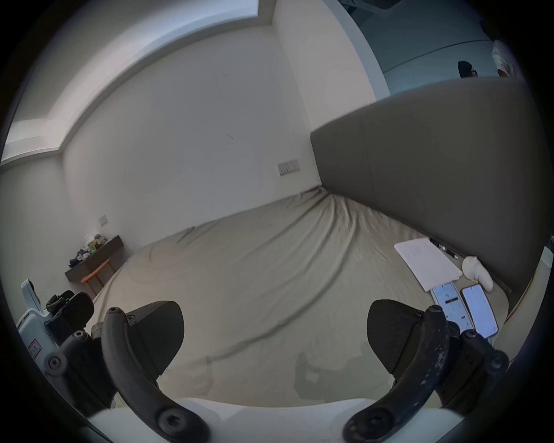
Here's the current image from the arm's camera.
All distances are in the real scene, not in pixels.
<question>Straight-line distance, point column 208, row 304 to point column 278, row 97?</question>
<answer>Measured point to point, point column 208, row 304 and point column 278, row 97 are 1498 mm apart.</answer>
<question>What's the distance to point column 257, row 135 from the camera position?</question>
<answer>Looking through the camera, point column 257, row 135 is about 1218 mm away.</answer>
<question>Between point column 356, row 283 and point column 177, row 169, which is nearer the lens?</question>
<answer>In the comparison between point column 177, row 169 and point column 356, row 283, the closer to the camera is point column 356, row 283.</answer>
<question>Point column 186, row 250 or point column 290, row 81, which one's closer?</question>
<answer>Between point column 290, row 81 and point column 186, row 250, the one that comes first in depth is point column 186, row 250.</answer>
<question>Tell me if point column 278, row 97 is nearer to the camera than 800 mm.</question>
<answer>No.</answer>
